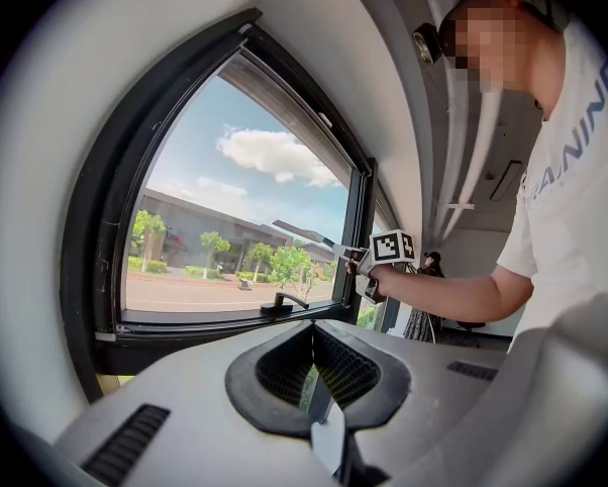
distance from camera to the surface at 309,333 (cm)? 9.6 centimeters, roughly.
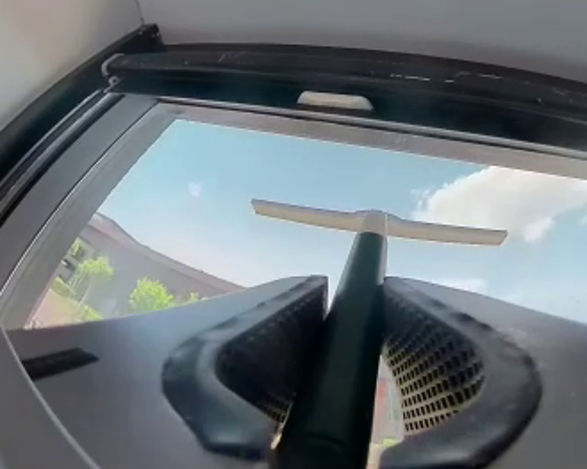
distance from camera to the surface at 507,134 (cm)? 19.8 centimeters, roughly.
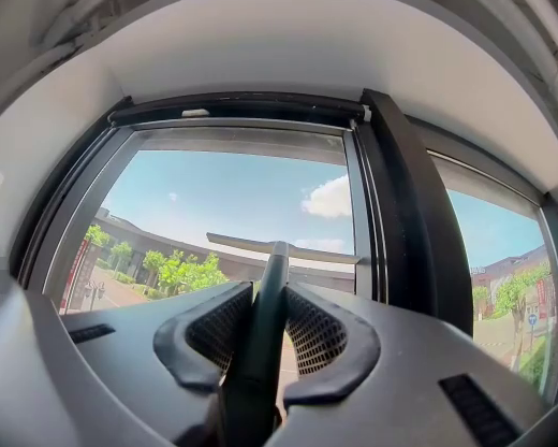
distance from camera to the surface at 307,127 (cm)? 38.5 centimeters, roughly.
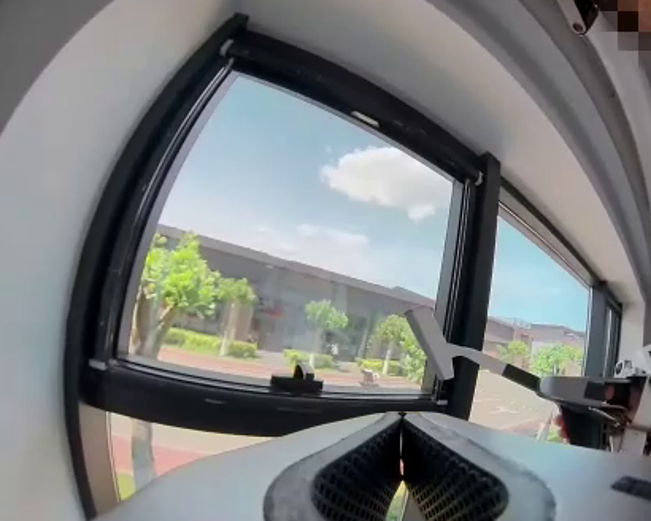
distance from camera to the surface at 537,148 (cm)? 58.8 centimeters, roughly.
